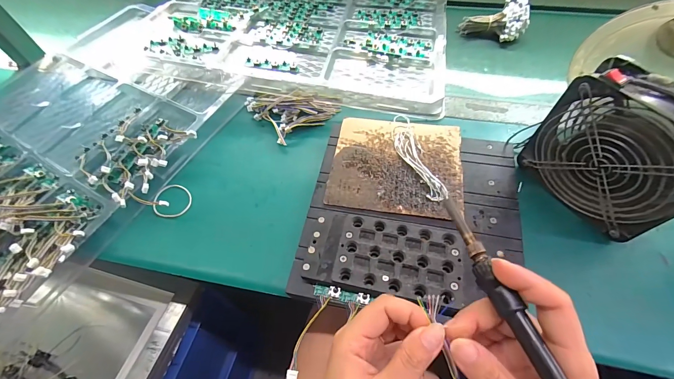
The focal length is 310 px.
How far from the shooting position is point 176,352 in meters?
0.514

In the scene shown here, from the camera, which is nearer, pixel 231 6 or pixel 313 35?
pixel 313 35

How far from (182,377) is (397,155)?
1.782 ft

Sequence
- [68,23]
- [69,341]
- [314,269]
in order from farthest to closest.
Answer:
[68,23] → [69,341] → [314,269]

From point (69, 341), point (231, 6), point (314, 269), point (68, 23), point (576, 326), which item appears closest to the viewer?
point (576, 326)

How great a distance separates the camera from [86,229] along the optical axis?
0.394 m

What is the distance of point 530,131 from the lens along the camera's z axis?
399mm

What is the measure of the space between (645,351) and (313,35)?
63.6 cm

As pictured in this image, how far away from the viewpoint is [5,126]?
50.9 cm

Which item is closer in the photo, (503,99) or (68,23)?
(503,99)

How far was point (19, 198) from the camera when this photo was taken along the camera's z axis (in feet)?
1.388

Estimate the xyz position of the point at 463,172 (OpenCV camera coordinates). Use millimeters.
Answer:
(163, -22, 398)

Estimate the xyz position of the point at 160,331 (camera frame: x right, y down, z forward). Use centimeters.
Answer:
(-26.9, 21.8, 47.1)

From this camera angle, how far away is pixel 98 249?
0.401 m

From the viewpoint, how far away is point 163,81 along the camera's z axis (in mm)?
544

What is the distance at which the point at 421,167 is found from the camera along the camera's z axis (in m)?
0.403

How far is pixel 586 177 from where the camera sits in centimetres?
34.6

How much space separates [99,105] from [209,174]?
0.266 meters

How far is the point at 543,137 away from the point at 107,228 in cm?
56.0

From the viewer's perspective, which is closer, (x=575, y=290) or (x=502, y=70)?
(x=575, y=290)

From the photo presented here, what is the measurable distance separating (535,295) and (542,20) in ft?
1.900

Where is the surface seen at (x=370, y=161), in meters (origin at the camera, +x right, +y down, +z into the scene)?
(0.045, -0.038, 0.416)

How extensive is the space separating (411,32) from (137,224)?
0.568 meters
